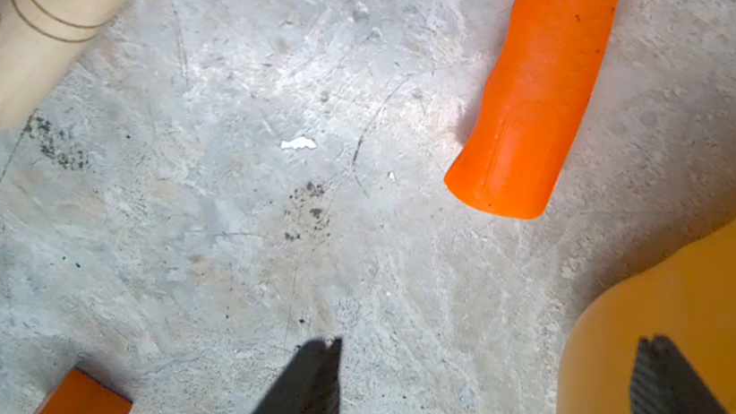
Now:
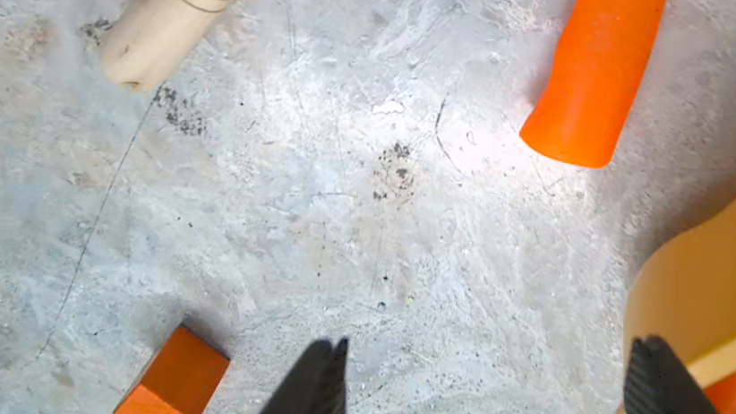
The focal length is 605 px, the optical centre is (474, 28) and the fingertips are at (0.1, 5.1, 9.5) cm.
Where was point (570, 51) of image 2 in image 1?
[500, 95]
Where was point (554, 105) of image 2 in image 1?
[481, 153]
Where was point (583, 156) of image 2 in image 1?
[513, 207]
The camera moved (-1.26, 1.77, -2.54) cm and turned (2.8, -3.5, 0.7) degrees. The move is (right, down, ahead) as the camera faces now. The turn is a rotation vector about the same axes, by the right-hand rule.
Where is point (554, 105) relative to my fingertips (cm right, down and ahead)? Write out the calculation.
In image 1: (481, 153)
Lens distortion: small
With the camera's turn undone = (481, 153) rotated by (-2.8, 3.5, -0.7) degrees = (520, 184)
Parallax in y = 184 − 105 = 79 px
Pixels from centre = 184 − 28 = 156 px
Depth = (focal length × move down − pixels from centre × move ahead) ÷ parallax = (605 × 1.77 − 156 × (-2.54)) ÷ 79 = (1070.85 − (-396.24)) ÷ 79 = 1467.09 ÷ 79 = 18.6 cm
Right of the camera ≈ 2.5 cm
Down from the camera ≈ 2.2 cm
Offset = (right, down, depth) − fingertips = (2.5, 2.2, 18.6) − (0.1, 5.1, 9.5) = (2.4, -2.9, 9.1) cm
Is that point where the fingertips would close? no
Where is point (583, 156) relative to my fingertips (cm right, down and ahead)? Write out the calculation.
In image 1: (513, 207)
Lens distortion: small
With the camera's turn undone = (513, 207) rotated by (-2.8, 3.5, -0.7) degrees = (554, 240)
Parallax in y = 240 − 156 = 84 px
Pixels from centre = 240 − 28 = 212 px
Depth = (focal length × move down − pixels from centre × move ahead) ÷ parallax = (605 × 1.77 − 212 × (-2.54)) ÷ 84 = (1070.85 − (-538.48)) ÷ 84 = 1609.33 ÷ 84 = 19.2 cm
Right of the camera ≈ 3.5 cm
Down from the camera ≈ 3.8 cm
Offset = (right, down, depth) − fingertips = (3.5, 3.8, 19.2) − (0.1, 5.1, 9.5) = (3.4, -1.3, 9.7) cm
Is that point where the fingertips would close? no
